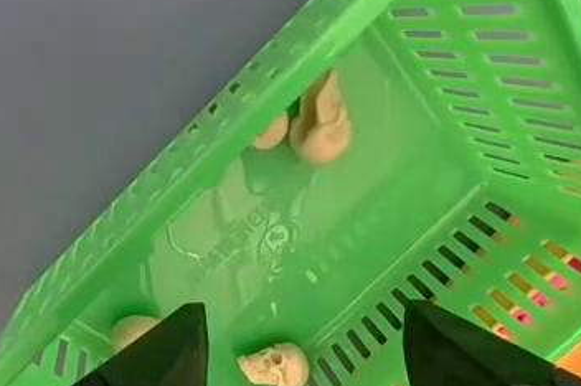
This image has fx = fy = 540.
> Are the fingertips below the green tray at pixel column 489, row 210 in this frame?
Yes.
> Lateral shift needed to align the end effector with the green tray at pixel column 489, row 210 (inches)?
My estimate is 2.6 in right.
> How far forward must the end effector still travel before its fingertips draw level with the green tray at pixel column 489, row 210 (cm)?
7.4 cm or so.
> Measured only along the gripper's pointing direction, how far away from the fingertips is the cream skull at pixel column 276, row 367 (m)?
About 0.054 m along the axis.
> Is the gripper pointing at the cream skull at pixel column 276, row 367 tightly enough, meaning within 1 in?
no
